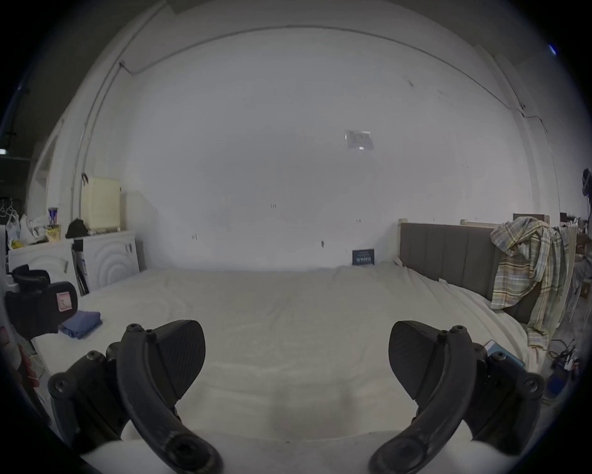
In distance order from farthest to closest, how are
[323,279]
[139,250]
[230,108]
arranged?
[139,250] → [230,108] → [323,279]

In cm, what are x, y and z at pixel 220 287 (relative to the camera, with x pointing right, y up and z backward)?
(-40.0, -26.7, -87.2)

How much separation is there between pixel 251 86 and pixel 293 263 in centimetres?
151.7

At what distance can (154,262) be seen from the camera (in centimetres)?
126.4

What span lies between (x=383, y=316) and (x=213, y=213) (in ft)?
4.053

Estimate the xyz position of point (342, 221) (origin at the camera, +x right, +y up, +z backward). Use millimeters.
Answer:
(331, 107, -1235)

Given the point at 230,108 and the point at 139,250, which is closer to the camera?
the point at 230,108

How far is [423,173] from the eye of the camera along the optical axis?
1.191m

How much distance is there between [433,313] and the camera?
47.0cm

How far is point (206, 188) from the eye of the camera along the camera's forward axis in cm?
121.6

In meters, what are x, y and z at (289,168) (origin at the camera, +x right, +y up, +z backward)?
(-0.047, 0.486, -1.203)

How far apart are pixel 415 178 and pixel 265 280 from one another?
4.506 feet

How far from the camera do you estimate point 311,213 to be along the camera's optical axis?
1.231 meters

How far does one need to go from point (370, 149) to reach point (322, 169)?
1.406 ft

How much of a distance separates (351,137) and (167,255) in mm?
1770

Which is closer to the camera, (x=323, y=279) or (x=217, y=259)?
(x=323, y=279)

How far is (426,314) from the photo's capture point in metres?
0.480

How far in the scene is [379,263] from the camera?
121.6cm

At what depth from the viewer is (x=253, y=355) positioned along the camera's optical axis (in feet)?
1.282

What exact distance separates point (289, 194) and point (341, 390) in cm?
113.7

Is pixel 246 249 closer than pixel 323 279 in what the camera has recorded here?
No

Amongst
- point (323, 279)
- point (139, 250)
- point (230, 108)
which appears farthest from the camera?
point (139, 250)

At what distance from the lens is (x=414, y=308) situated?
54.0 cm
